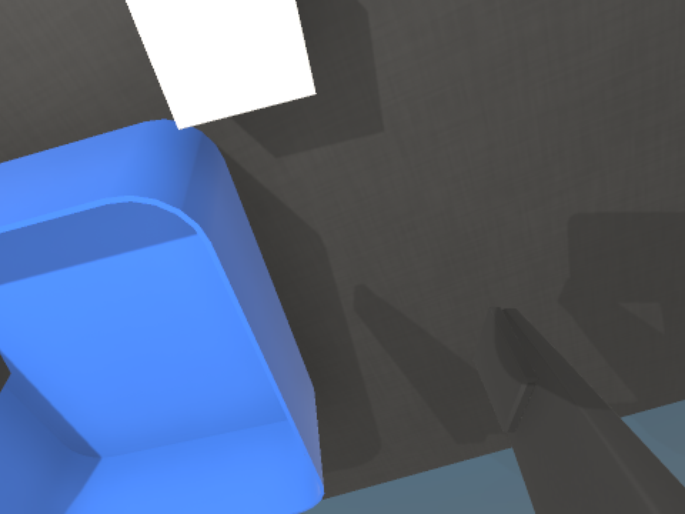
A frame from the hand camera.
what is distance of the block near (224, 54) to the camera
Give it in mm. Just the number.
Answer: 141
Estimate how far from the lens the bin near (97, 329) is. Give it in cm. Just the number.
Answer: 25.4
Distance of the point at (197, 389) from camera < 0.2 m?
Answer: No.
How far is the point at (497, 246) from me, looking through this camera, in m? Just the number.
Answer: 0.259
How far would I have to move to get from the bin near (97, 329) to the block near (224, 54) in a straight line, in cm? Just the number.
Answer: 18.0
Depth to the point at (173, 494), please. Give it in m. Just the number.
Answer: 0.295
